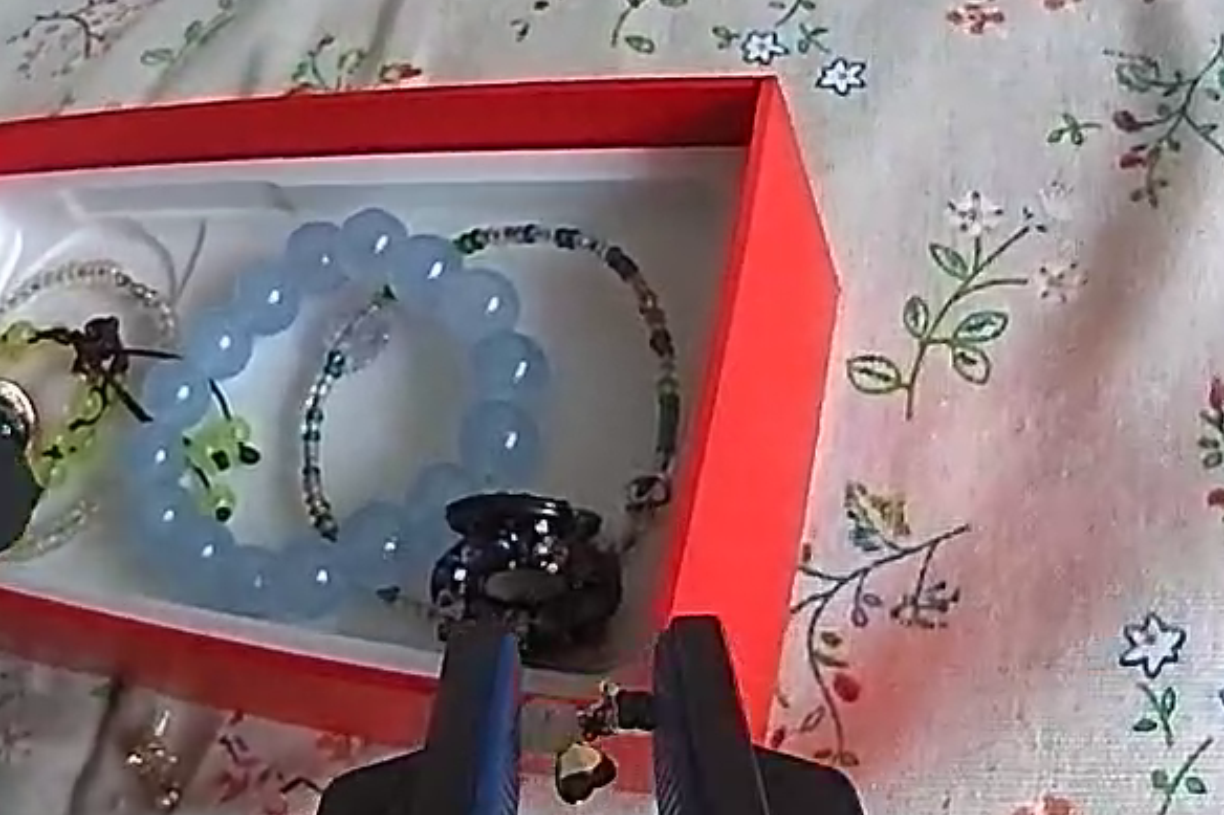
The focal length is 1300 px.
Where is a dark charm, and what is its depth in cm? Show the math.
Pixel: (533, 543)
Endpoints: (443, 555), (620, 598)
Apparent size = √((620 - 443)² + (598 - 555)²) = 182 px
Real size ≈ 2.3 cm
Distance = focal length × real size / apparent size = 1300 × 2.3 / 182 = 16.4 cm
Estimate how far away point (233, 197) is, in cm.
22.6
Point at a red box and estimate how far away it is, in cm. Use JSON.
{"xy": [774, 323], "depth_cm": 17.9}
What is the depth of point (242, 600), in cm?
17.8
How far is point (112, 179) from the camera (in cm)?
23.5
